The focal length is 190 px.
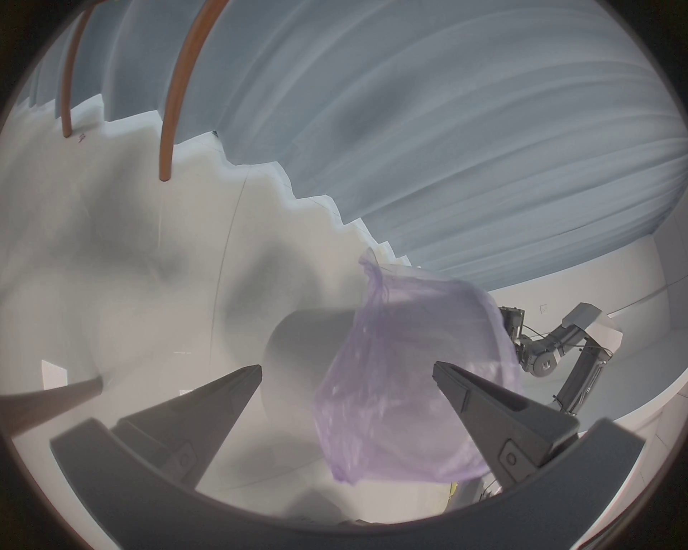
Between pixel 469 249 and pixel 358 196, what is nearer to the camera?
pixel 358 196

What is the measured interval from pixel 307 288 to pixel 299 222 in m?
0.21

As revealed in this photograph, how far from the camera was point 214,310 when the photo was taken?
323 mm

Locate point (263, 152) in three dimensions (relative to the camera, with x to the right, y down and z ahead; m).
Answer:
(-0.206, -0.317, 0.398)

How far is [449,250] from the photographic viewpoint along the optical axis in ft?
3.07

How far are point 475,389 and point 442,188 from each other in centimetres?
68.6

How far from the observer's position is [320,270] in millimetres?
569

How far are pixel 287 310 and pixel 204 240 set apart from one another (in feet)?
0.83

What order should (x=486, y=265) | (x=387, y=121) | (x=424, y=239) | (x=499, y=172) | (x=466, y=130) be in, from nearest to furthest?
(x=387, y=121)
(x=466, y=130)
(x=499, y=172)
(x=424, y=239)
(x=486, y=265)

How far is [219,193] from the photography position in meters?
0.38

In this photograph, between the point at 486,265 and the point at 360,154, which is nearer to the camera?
the point at 360,154

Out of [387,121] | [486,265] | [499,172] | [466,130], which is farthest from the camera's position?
[486,265]

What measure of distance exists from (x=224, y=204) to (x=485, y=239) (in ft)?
3.62

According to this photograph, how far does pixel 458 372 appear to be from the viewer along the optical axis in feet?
0.24

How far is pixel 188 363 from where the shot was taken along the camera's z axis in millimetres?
258

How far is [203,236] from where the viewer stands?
334 millimetres

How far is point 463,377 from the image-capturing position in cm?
6.7

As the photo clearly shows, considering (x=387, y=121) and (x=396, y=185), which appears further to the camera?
(x=396, y=185)

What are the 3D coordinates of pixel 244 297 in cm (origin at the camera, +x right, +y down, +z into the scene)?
(-21.8, 4.7, 37.8)

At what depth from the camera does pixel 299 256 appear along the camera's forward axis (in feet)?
1.72

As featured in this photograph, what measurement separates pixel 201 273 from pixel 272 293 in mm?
169

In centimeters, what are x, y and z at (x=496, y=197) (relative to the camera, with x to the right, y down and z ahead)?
(52.8, -27.3, 50.0)

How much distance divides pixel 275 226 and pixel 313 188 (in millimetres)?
155
